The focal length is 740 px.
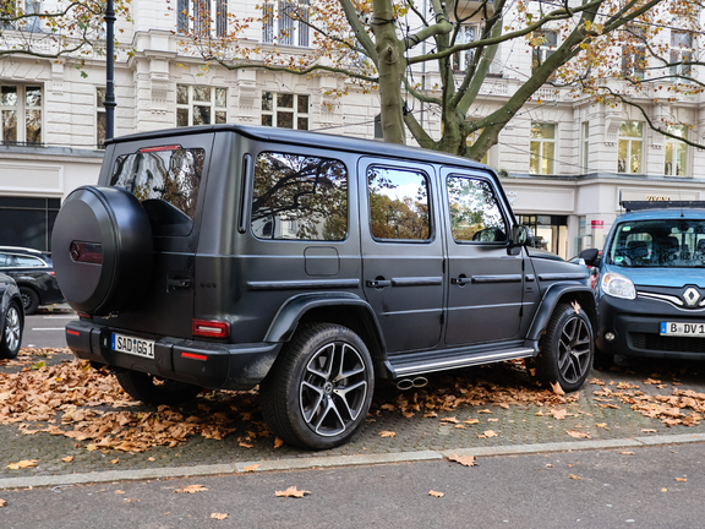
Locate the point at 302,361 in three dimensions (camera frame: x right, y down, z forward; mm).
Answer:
(-314, 617, 4669)

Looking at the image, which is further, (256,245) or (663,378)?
(663,378)

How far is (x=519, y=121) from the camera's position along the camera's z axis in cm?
2962

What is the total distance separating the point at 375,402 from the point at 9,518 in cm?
324

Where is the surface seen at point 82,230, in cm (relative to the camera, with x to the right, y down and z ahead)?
(-170, -21, 467)

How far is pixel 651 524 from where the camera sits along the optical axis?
3.68 meters

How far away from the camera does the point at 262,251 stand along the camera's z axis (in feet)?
14.9

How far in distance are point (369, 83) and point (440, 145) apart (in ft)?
51.1

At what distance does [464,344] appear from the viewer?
5.94 meters

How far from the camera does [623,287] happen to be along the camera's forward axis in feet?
25.2

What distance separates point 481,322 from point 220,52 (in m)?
20.7

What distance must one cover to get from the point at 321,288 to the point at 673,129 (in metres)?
29.7

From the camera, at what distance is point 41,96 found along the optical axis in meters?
24.3

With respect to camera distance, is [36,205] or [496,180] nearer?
[496,180]

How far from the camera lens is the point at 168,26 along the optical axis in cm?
2433

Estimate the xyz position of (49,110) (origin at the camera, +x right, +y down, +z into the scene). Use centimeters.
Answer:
(-985, -499, 2406)

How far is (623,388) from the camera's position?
23.6 ft

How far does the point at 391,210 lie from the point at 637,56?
979 inches

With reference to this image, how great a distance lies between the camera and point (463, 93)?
35.8 feet

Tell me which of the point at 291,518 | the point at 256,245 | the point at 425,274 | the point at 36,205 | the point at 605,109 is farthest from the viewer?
the point at 605,109

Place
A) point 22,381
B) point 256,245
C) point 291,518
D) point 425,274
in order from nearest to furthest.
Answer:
point 291,518 < point 256,245 < point 425,274 < point 22,381

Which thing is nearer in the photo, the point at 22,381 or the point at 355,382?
the point at 355,382

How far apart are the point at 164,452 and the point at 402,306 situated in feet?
6.30
